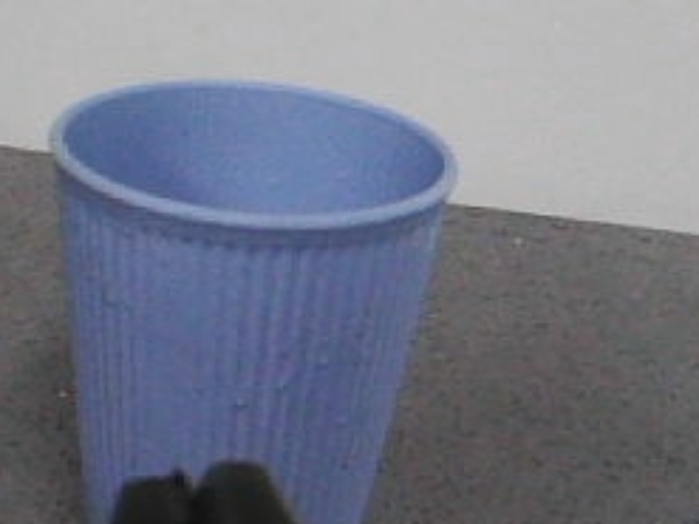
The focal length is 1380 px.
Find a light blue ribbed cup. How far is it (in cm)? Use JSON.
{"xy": [244, 225], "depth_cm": 23.8}
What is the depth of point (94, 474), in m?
0.29
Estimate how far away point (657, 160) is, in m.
0.54
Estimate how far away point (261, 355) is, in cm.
25.1
